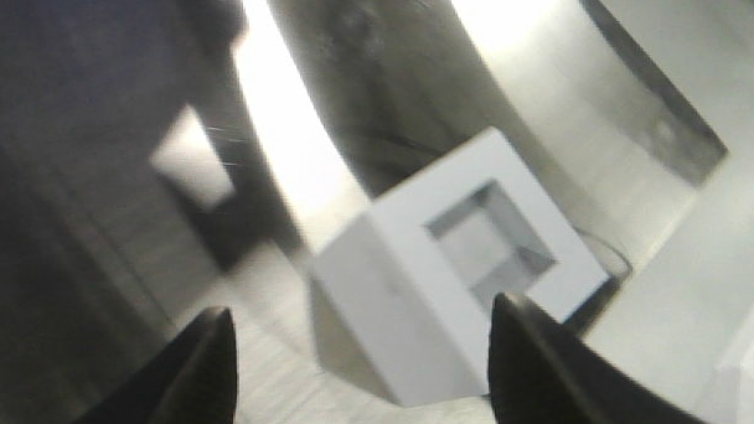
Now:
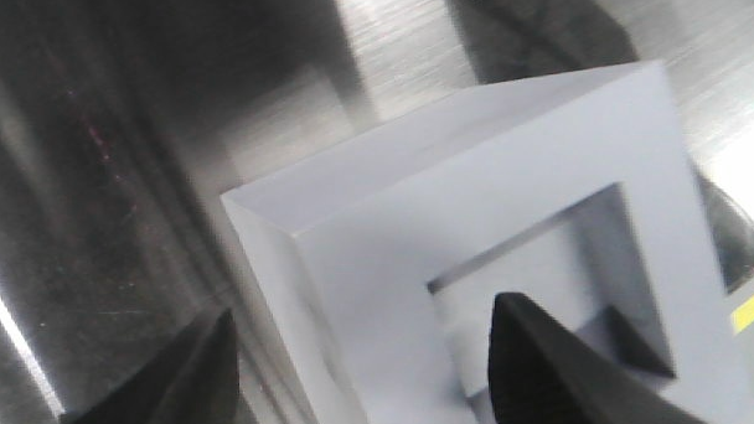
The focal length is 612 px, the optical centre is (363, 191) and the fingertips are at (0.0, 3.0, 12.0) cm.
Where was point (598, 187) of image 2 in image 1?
[486, 181]
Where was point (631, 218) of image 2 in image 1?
[509, 195]
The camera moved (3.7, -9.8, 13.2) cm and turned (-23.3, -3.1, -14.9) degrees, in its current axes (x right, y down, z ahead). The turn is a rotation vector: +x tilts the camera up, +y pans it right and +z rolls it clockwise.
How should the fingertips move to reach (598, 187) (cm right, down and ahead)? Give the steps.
In image 1: (486, 181)
Lens distortion: small
Without the rotation = (486, 181) rotated by (23.3, 3.1, 14.9) degrees = (566, -41)
Parallax in y = -41 - 187 = -228 px
Pixels from centre = -41 - 191 = -232 px
Depth = (focal length · move down - pixels from centre · move ahead) / parallax = (612 · (-9.8) - (-232) · 13.2) / (-228) = (-5997.6 - (-3062.4)) / (-228) = -2935.2 / (-228) = 12.9 cm
Right of the camera = (x - centre x) · depth / focal length = (598 - 363) · 12.9 / 612 = 5.0 cm
Down from the camera = (y - centre y) · depth / focal length = (187 - 191) · 12.9 / 612 = -0.1 cm
From the fingertips = (right, down, depth) - fingertips = (5.0, -0.1, 12.9) - (0.0, 3.0, 12.0) = (5.0, -3.1, 0.9) cm
Is that point where the fingertips would close? no
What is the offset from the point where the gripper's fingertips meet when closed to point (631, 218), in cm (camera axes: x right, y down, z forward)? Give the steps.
In image 1: (509, 195)
Lens distortion: small
Without the rotation = (509, 195) rotated by (23.3, 3.1, 14.9) degrees = (584, -19)
Parallax in y = -19 - 218 = -237 px
Pixels from centre = -19 - 191 = -210 px
Depth = (focal length · move down - pixels from centre · move ahead) / parallax = (612 · (-9.8) - (-210) · 13.2) / (-237) = (-5997.6 - (-2772)) / (-237) = -3225.6 / (-237) = 13.6 cm
Right of the camera = (x - centre x) · depth / focal length = (631 - 363) · 13.6 / 612 = 6.0 cm
Down from the camera = (y - centre y) · depth / focal length = (218 - 191) · 13.6 / 612 = 0.6 cm
From the fingertips = (right, down, depth) - fingertips = (6.0, 0.6, 13.6) - (0.0, 3.0, 12.0) = (6.0, -2.4, 1.6) cm
Is that point where the fingertips would close? no
